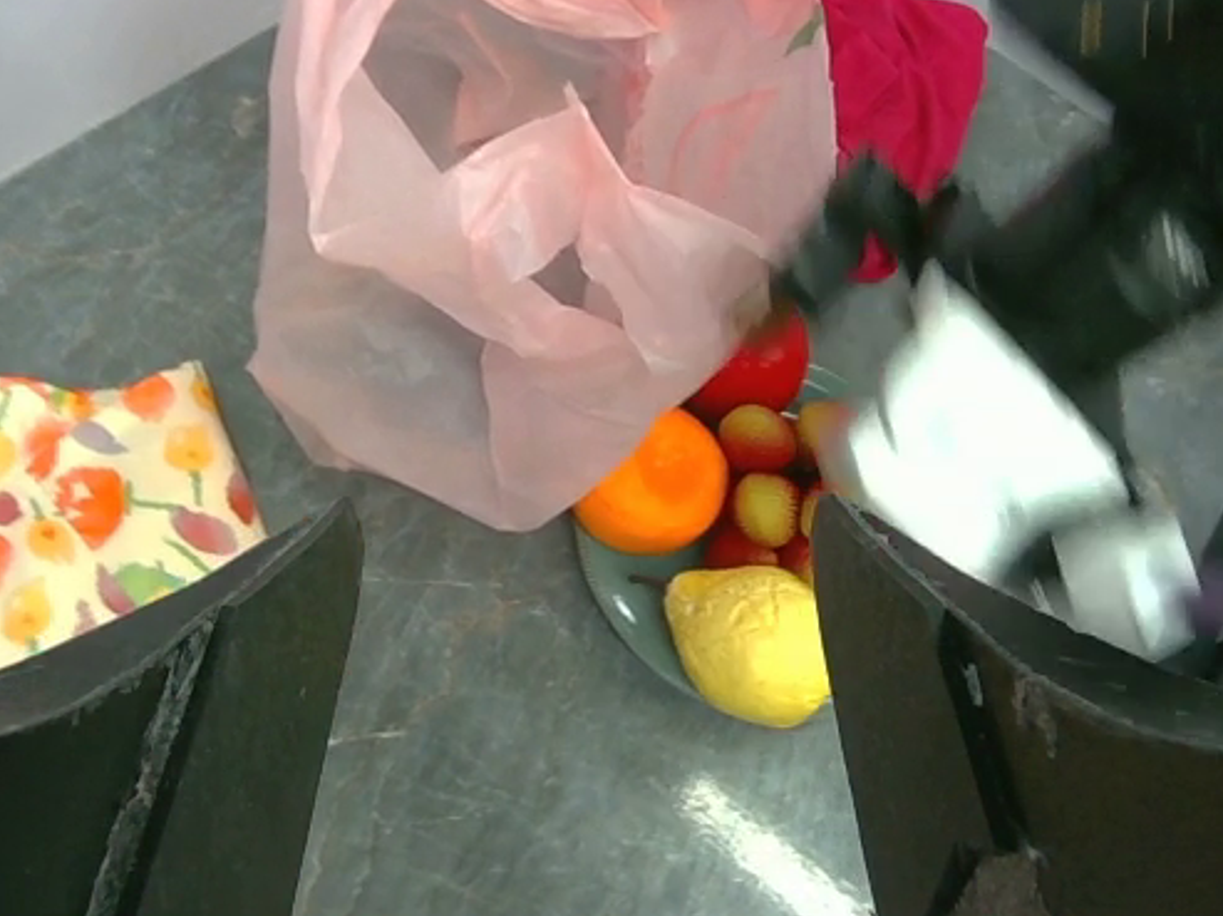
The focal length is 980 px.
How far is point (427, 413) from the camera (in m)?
0.493
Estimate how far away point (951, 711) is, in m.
0.092
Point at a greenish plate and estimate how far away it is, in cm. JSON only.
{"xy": [633, 606], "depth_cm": 50.4}
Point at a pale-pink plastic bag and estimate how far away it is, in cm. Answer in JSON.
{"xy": [584, 234], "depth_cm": 32.6}
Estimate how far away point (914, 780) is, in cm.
10.3
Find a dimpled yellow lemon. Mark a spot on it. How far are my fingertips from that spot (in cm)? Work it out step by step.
Where the fingertips would meet: at (583, 522), depth ≈ 14.9 cm
Dimpled yellow lemon: at (742, 621), depth ≈ 44.3 cm
Forward = object depth - fingertip depth = 44.3 - 14.9 = 29.4 cm
Right of the fingertips ≈ 6.9 cm
Down from the fingertips ≈ 8.2 cm
Straight-line distance = √(forward² + right² + down²) = √(29.4² + 6.9² + 8.2²) = 31.3 cm
